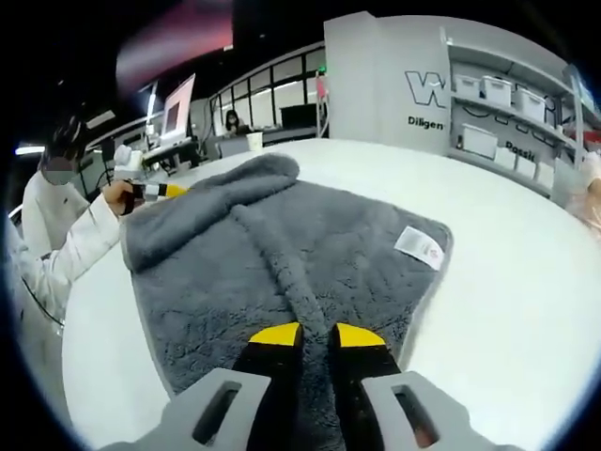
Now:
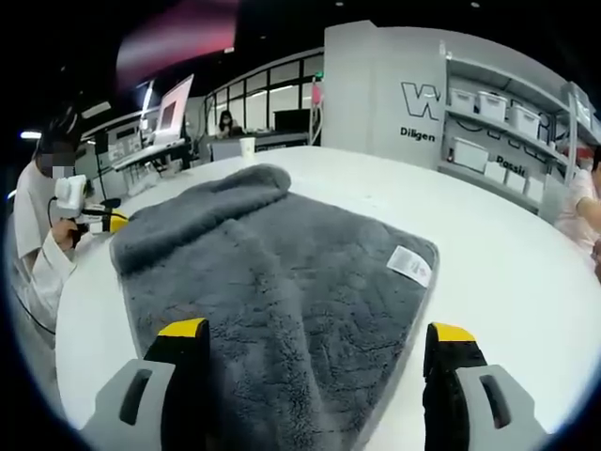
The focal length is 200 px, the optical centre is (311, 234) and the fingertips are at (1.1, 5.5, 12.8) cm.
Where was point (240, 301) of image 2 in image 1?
[257, 285]
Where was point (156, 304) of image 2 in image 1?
[168, 296]
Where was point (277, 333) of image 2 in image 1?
[298, 316]
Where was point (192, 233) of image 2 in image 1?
[204, 222]
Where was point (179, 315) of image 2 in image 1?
[194, 305]
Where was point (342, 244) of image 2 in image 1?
[351, 227]
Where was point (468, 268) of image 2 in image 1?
[480, 250]
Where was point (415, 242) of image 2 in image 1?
[426, 224]
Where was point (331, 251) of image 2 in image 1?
[340, 233]
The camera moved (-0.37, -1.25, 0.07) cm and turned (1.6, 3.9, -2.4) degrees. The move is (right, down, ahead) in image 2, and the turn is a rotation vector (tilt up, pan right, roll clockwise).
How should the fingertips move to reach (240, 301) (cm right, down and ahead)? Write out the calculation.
In image 1: (257, 285)
Lens distortion: too large to triangulate
Depth by eye ≈ 15.8 cm
Right of the camera ≈ -6.1 cm
Down from the camera ≈ 5.8 cm
From the fingertips = (right, down, depth) - fingertips = (-6.1, 5.8, 15.8) - (1.1, 5.5, 12.8) = (-7.2, 0.3, 3.0) cm
Between the fingers? no
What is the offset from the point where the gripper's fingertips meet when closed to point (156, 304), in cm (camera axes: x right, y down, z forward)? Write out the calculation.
In image 1: (168, 296)
Lens distortion: too large to triangulate
Depth by eye ≈ 13.9 cm
Right of the camera ≈ -14.9 cm
Down from the camera ≈ 6.8 cm
From the fingertips = (right, down, depth) - fingertips = (-14.9, 6.8, 13.9) - (1.1, 5.5, 12.8) = (-16.0, 1.3, 1.1) cm
Between the fingers? no
